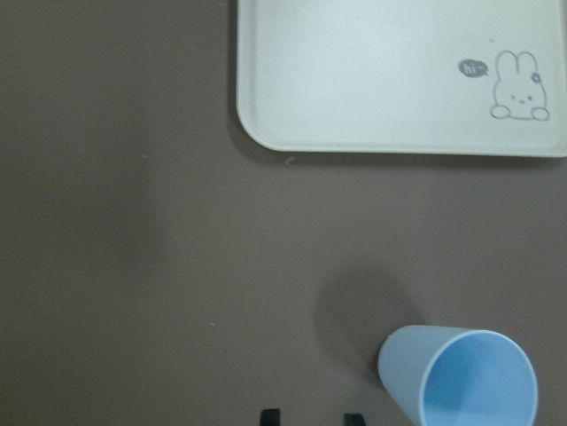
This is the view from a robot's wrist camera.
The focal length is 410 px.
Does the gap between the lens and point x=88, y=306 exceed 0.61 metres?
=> nope
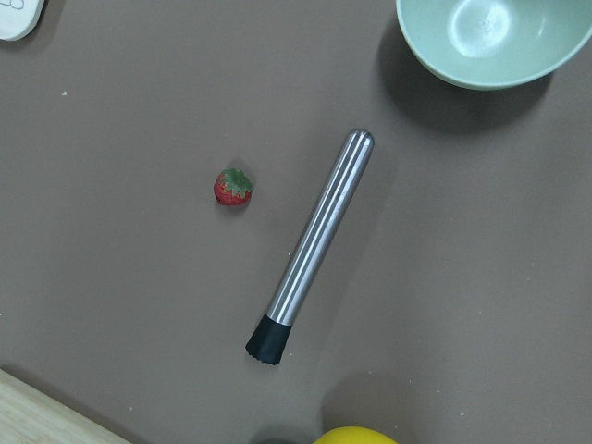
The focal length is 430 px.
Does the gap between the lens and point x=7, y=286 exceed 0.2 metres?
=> yep
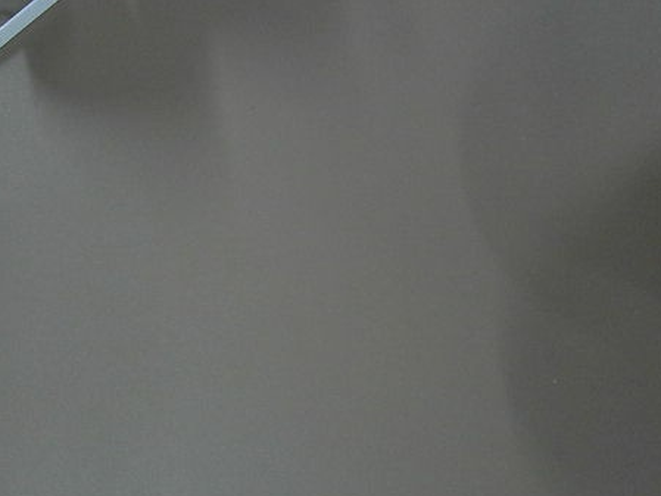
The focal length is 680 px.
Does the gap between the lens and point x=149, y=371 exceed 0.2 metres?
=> yep
